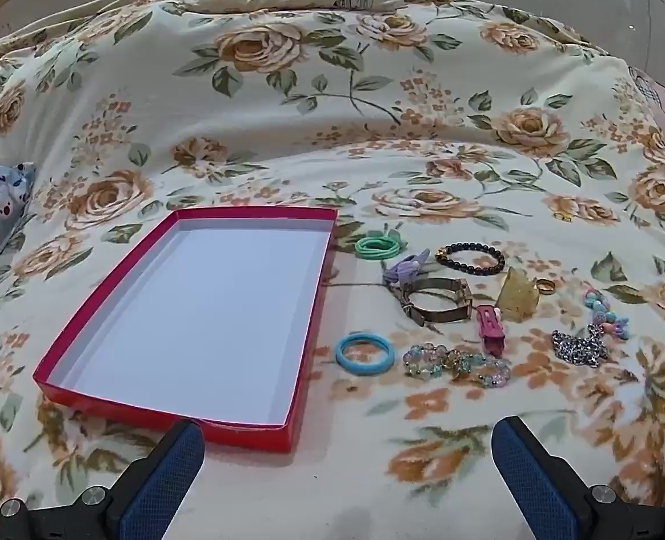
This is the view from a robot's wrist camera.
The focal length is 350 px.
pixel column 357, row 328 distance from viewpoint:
0.268 m.
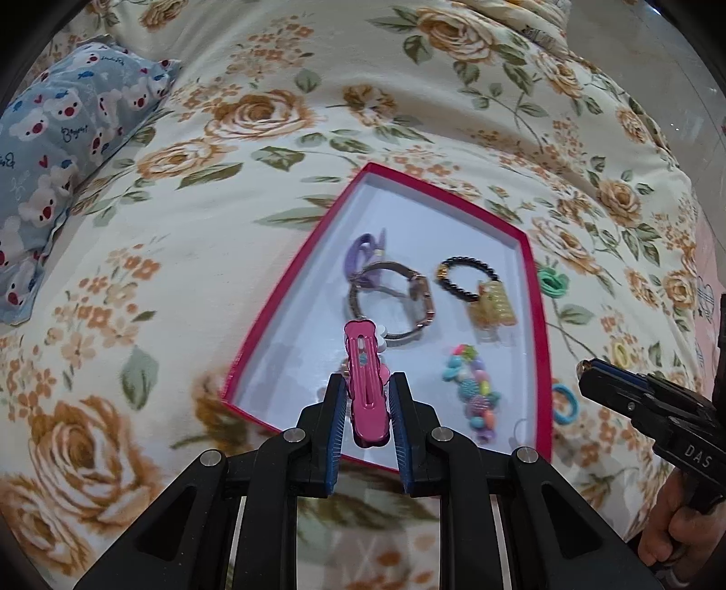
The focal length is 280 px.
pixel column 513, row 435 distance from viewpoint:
0.177 m.
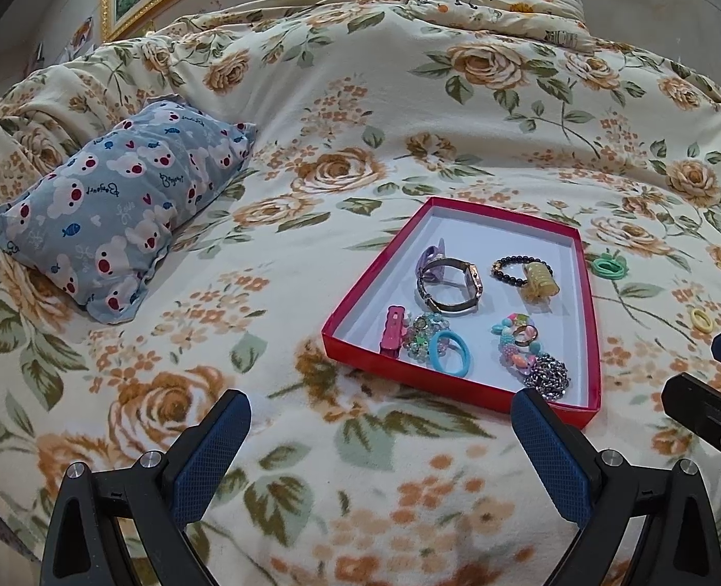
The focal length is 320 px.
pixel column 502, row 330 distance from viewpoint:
0.251 m.
